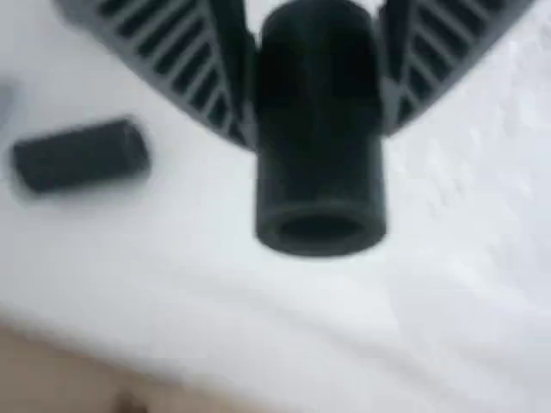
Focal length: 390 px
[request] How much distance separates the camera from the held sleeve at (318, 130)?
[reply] Approximately 10.7cm.
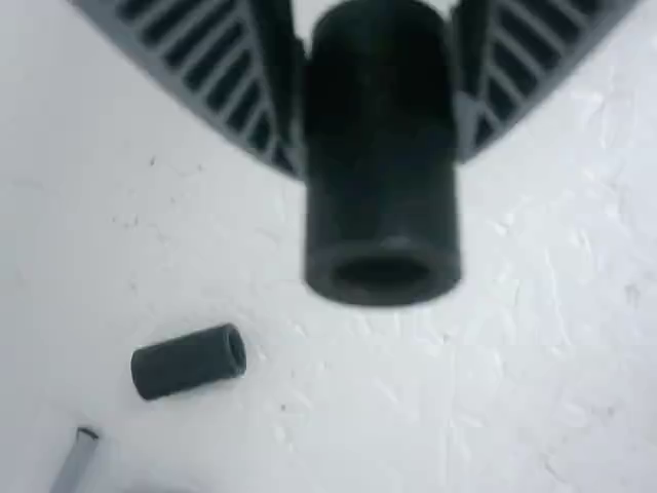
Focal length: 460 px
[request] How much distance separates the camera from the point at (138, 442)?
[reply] Approximately 30.9cm.
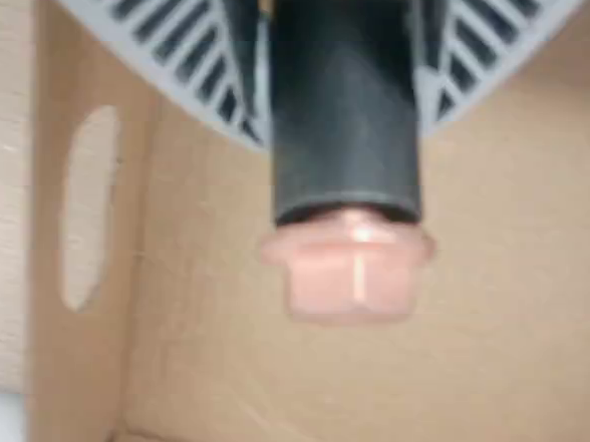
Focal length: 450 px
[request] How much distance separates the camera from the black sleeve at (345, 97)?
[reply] Approximately 10.9cm.
